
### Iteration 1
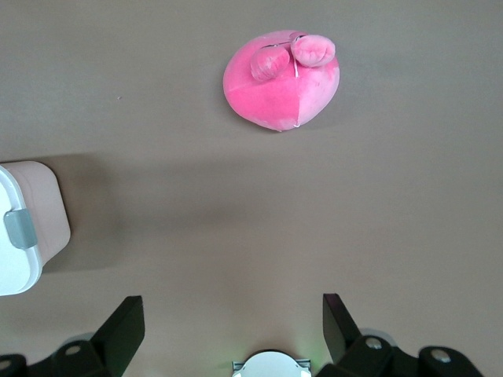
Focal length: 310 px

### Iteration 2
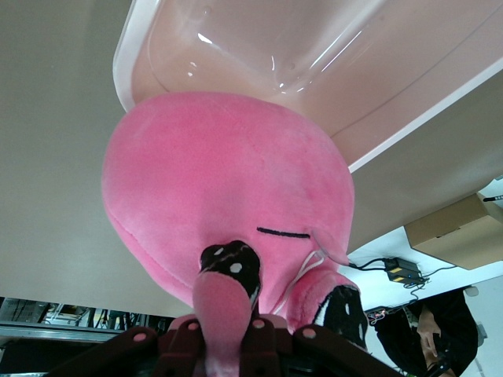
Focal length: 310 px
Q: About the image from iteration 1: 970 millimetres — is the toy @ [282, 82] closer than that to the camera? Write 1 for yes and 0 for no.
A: 1
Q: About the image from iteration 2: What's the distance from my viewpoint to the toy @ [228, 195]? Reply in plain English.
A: Approximately 185 millimetres.
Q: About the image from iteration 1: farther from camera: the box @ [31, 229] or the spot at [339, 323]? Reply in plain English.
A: The box @ [31, 229] is the more distant one.
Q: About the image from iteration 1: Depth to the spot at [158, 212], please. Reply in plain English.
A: Around 635 millimetres.
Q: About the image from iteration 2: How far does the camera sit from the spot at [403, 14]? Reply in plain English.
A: Maybe 290 millimetres.
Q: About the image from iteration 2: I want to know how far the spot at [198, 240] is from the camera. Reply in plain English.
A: I'd say 178 millimetres.
